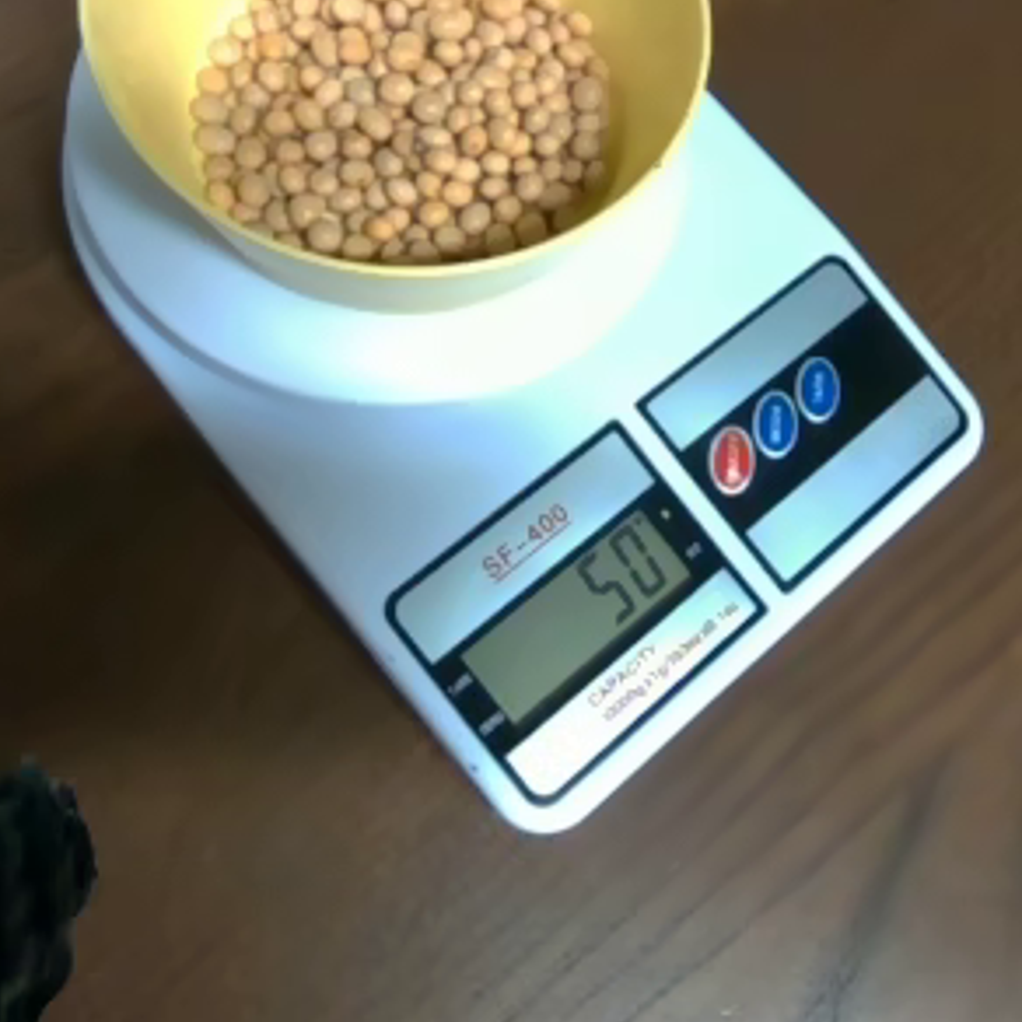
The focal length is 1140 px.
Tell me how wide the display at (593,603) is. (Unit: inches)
0.7 in.
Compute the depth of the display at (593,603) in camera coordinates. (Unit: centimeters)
25.1 cm.
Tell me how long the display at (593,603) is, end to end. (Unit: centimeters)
5.1 cm.
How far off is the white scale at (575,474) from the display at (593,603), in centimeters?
2.9 cm.
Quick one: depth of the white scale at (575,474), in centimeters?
25.7 cm.
